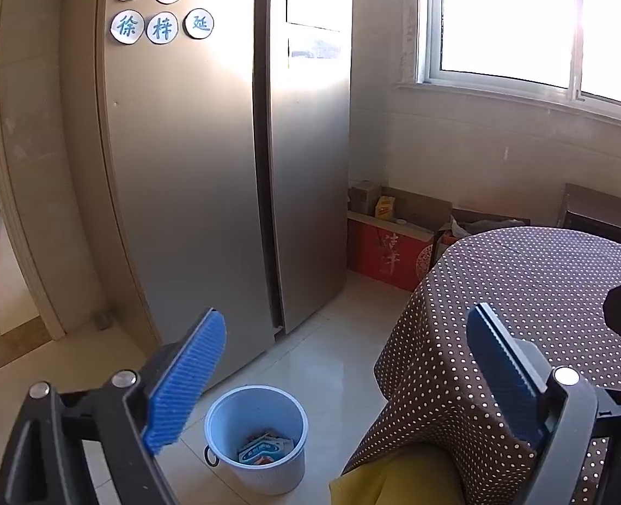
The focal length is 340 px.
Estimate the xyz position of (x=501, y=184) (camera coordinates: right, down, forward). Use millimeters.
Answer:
(825, -286, 1269)

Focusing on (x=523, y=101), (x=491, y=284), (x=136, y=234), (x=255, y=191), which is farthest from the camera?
(x=523, y=101)

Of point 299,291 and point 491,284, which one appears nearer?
point 491,284

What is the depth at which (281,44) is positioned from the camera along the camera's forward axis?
0.821 m

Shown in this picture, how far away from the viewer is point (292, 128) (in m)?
0.983

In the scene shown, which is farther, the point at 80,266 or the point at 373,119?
the point at 373,119

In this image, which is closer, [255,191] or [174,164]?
[174,164]

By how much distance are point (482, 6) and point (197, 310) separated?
1668 millimetres

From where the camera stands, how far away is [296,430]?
80.2 cm

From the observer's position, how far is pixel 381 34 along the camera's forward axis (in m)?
1.323

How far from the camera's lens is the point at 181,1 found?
55.7 cm

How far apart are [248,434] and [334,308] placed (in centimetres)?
73.6

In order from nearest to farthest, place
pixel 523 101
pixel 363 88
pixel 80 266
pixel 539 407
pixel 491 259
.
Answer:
pixel 539 407 → pixel 491 259 → pixel 523 101 → pixel 80 266 → pixel 363 88

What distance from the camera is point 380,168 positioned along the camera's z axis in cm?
164.0

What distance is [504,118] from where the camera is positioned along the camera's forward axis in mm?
1144

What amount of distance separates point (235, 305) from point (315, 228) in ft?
1.379

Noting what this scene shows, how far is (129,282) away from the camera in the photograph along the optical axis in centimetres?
82.2

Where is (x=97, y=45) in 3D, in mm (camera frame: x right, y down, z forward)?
(-456, -403, 492)

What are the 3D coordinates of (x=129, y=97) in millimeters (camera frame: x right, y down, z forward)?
(-390, -309, 578)

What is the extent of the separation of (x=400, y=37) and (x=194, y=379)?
1.615m

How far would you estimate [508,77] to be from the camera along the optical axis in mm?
1154

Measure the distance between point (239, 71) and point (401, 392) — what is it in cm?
79.3

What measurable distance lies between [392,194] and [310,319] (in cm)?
74.9
